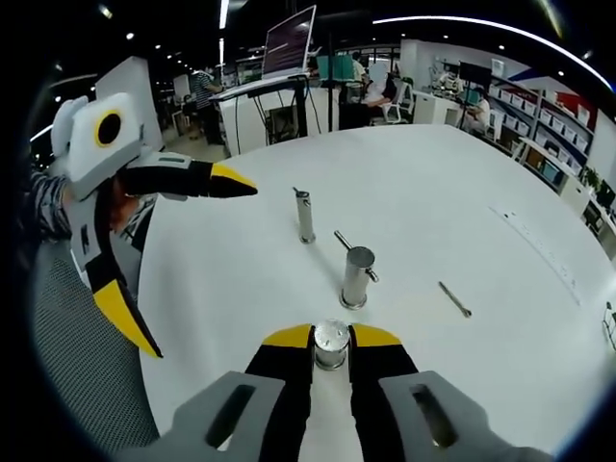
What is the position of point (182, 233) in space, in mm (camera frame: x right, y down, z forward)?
(-205, -3, 253)

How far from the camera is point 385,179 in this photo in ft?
1.084

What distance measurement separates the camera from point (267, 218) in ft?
0.873

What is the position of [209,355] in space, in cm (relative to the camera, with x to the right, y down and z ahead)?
(-10.0, 10.8, 13.9)

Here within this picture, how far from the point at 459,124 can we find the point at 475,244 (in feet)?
12.555

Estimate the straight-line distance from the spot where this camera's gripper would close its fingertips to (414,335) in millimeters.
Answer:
87

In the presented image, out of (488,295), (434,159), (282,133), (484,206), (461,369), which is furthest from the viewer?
(282,133)

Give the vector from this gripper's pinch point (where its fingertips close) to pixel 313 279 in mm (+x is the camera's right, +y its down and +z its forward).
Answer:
(-11, -18, 72)

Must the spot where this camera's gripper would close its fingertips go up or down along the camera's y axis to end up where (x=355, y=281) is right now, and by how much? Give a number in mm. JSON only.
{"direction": "up", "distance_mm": 28}

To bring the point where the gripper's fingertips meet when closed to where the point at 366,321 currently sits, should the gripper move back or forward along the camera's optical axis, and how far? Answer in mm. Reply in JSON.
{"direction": "forward", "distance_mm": 38}

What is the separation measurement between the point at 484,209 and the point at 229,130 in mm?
1986

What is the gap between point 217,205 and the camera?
29.7 cm

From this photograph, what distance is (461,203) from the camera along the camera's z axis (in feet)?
0.925

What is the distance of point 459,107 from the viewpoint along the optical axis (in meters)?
2.394

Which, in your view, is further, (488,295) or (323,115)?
(323,115)

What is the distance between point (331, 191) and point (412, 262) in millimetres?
163

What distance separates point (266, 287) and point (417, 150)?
18.34 inches

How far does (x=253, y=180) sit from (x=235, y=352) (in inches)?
11.31

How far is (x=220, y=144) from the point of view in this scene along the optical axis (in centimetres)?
267.2

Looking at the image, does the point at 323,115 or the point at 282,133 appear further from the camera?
the point at 282,133

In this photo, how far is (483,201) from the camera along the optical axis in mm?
288

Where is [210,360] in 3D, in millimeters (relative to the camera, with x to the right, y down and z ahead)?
(-98, 111, 136)

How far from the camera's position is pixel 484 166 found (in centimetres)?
41.3

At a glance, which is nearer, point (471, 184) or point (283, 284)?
point (283, 284)

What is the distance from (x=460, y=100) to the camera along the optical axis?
2377 mm

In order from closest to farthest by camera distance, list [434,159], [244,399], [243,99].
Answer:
[244,399]
[434,159]
[243,99]

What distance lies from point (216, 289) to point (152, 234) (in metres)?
0.193
